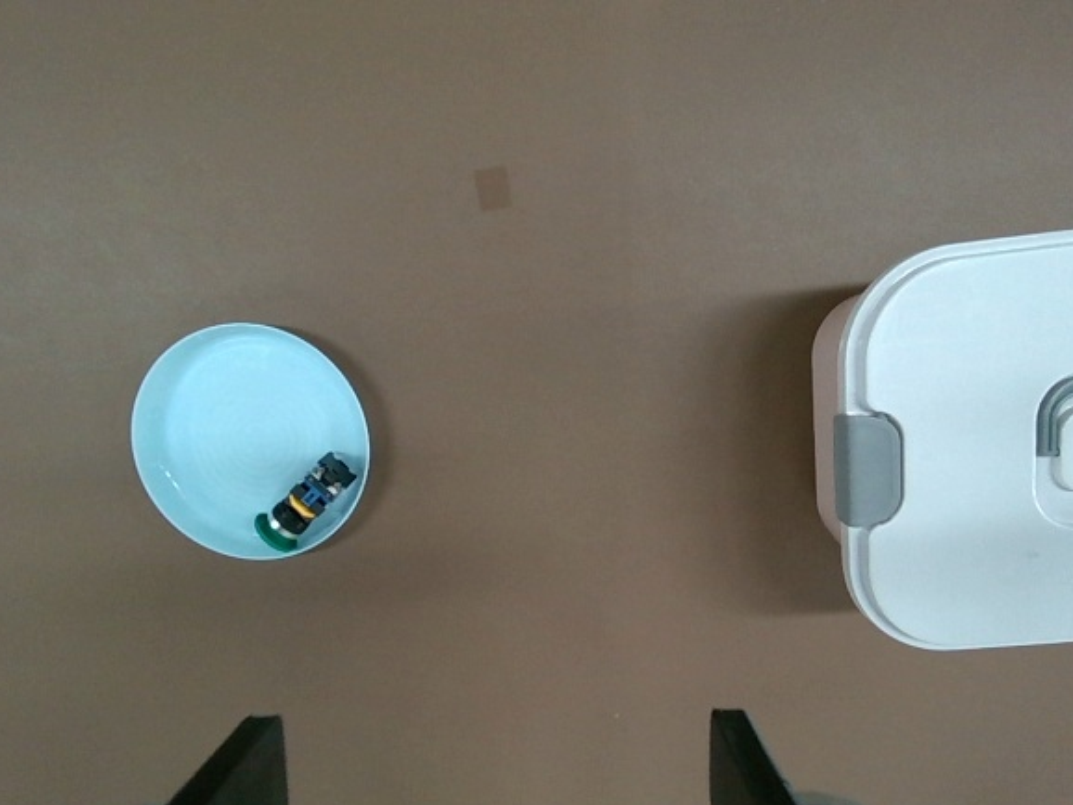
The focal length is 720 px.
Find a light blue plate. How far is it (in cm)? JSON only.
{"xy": [238, 408], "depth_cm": 55.7}
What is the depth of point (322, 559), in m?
0.583
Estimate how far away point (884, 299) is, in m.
0.389
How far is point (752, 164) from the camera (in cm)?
52.0
